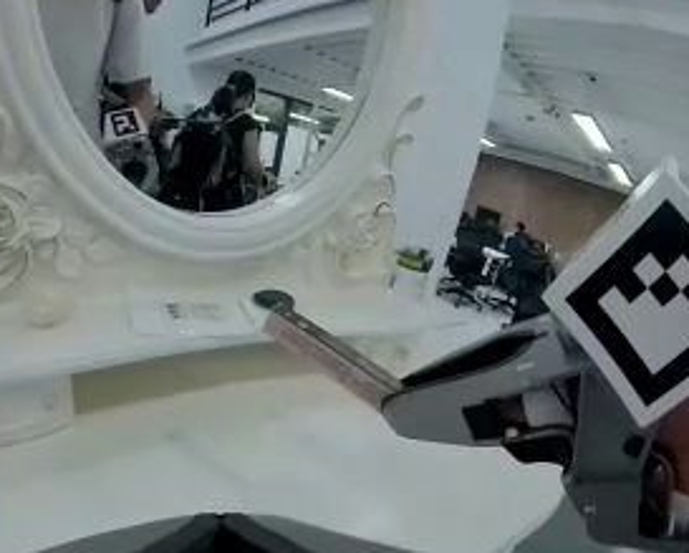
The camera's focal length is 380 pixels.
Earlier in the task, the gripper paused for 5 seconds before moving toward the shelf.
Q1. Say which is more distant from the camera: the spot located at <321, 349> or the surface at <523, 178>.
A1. the surface at <523, 178>

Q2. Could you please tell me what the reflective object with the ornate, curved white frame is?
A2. A mirror

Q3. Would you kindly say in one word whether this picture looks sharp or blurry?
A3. Blurry

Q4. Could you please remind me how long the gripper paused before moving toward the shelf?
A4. The gripper paused for 5 seconds.

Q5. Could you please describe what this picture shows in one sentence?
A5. A gripper with a black-and-white marker reaches over a white vanity with a decorative mirror, with people reflected in it and an office area in the background.

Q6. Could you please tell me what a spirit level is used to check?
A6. Whether a surface is level

